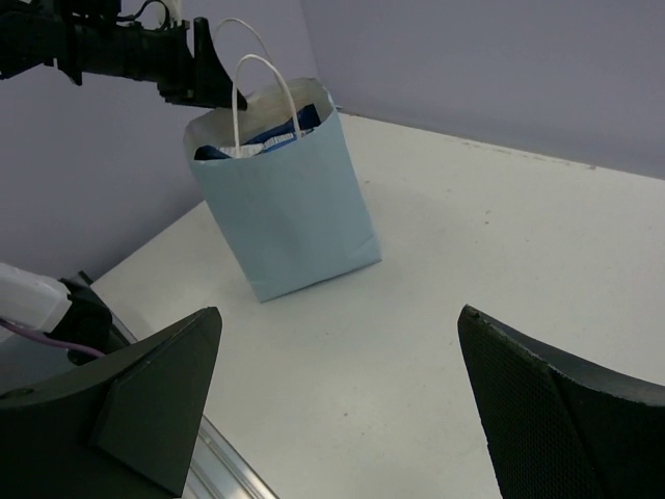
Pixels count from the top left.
Who is nearer to the camera, the point at column 601, row 353 or the point at column 342, row 46? Answer in a sentence.
The point at column 601, row 353 is closer.
which is nearer, the point at column 238, row 412 or the point at column 430, row 164
Tell me briefly.
the point at column 238, row 412
Need the farther of the point at column 572, row 215 and the point at column 68, row 294 from the camera. Answer in a sentence.
The point at column 572, row 215 is the more distant one.
Report the depth value at the point at column 260, row 238. I need it in centimeters. Answer in a sentence.
It's 55.0 cm away.
